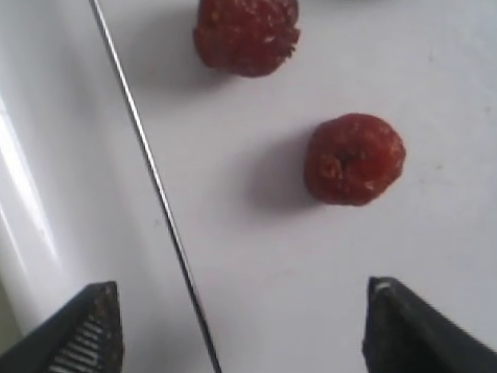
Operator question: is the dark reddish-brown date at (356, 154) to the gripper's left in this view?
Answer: Nope
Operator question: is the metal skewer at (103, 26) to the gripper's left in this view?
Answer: Yep
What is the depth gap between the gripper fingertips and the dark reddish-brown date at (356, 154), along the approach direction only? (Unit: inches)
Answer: 1 in ahead.
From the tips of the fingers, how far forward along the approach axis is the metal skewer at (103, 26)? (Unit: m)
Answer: 0.04 m or so.
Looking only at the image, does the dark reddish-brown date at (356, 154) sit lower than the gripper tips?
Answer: Nope.
